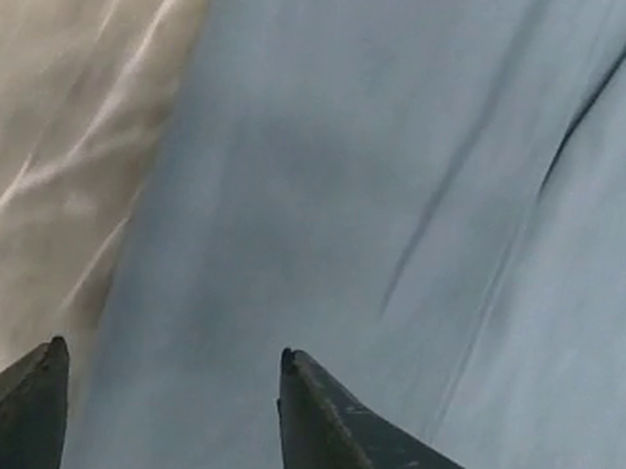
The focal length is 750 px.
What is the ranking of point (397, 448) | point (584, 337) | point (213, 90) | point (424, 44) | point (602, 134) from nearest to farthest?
point (397, 448) < point (213, 90) < point (424, 44) < point (602, 134) < point (584, 337)

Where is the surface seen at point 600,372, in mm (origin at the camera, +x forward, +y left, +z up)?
(286, -103, -50)

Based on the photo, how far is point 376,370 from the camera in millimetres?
247

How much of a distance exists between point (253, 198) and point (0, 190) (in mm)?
69

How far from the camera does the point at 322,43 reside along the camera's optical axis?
20.9 centimetres

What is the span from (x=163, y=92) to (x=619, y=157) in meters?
0.15

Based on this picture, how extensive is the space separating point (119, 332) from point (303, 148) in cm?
7.4

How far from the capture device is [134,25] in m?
0.19

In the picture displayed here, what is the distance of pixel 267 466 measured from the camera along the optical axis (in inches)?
9.49

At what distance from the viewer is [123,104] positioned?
192 millimetres

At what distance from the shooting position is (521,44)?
234mm

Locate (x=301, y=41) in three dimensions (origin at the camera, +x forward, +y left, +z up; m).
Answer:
(0.206, 0.004, 0.052)

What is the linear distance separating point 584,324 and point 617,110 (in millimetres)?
74

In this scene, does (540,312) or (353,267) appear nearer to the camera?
(353,267)

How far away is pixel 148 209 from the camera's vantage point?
0.662 feet

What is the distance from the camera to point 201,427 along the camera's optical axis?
22.7cm

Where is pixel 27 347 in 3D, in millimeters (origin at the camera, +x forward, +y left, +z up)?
(199, 79, -31)

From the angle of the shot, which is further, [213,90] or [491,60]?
[491,60]

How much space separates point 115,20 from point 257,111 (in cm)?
4.5

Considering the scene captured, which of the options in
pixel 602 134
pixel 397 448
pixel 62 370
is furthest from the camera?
pixel 602 134

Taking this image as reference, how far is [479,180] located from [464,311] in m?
0.04

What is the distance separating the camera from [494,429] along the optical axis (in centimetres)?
27.5

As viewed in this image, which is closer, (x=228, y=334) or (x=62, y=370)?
(x=62, y=370)
